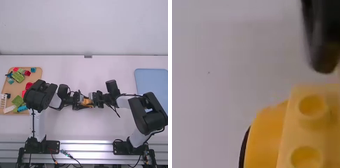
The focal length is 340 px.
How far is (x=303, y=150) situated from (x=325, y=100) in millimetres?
14

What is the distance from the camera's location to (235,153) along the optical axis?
5.32 inches

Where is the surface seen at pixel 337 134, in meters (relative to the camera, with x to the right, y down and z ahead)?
(0.019, 0.012, 0.079)

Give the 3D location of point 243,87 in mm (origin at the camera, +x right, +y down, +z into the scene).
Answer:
(-5, 2, 160)

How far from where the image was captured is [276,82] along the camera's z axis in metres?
0.16

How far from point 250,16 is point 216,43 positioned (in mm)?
28

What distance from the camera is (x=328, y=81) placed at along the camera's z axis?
6.04 inches

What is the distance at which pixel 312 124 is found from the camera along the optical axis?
81 mm

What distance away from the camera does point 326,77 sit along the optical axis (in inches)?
6.12

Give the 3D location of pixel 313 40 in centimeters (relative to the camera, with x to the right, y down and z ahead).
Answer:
(0.8, -0.6, 4.4)

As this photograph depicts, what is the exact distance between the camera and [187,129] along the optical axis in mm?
149

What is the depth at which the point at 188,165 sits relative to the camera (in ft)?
0.45

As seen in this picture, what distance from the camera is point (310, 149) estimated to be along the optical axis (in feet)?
0.26

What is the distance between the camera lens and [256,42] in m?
0.18
